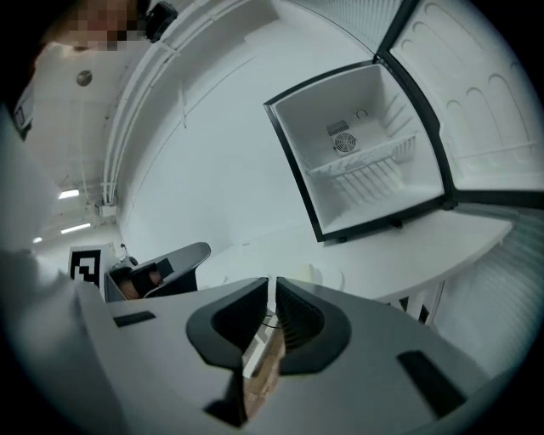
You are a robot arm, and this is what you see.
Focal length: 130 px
Of the spot at (383, 191) and the spot at (178, 138), the lower depth value goes to the spot at (383, 191).
Straight-line distance, the spot at (162, 158) to the spot at (323, 168): 1869 mm.
Judging by eye, the spot at (162, 158) is 1245 mm from the camera.
Relative to the camera, the spot at (219, 193) sits at a depth of 945 mm.
From the viewpoint of this photo, the spot at (323, 168) is 355 mm away.
Along the camera's viewing axis, the spot at (208, 237) is 1087 mm out.
From the lens, the spot at (370, 160) is about 410 mm away.
The vector from the spot at (178, 138) to the spot at (219, 193) has a length of 882 mm.
